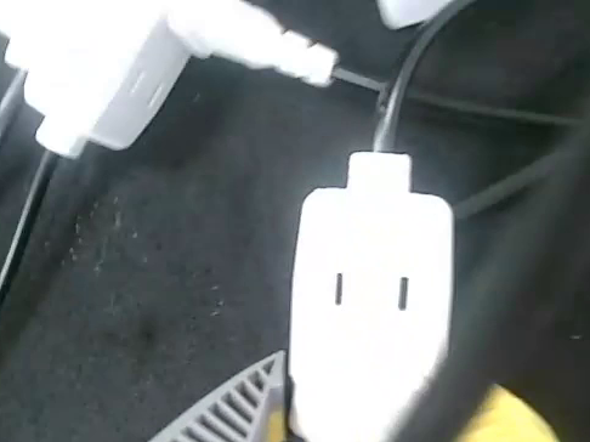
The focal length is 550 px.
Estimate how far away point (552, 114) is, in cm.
14.4
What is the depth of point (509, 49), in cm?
14.5
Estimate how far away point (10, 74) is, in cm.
15.5
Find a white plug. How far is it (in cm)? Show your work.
Position in the image: (372, 278)
Edge pixels: (291, 331), (447, 338)
Size in the image = sqrt((447 - 291)**2 + (338 - 331)**2) = 156 px
Actual size ~ 3.1 cm
Distance from the camera = focal length * actual size / size in the image = 550 * 3.1 / 156 = 10.9 cm
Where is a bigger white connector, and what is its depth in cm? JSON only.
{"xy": [105, 61], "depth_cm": 12.9}
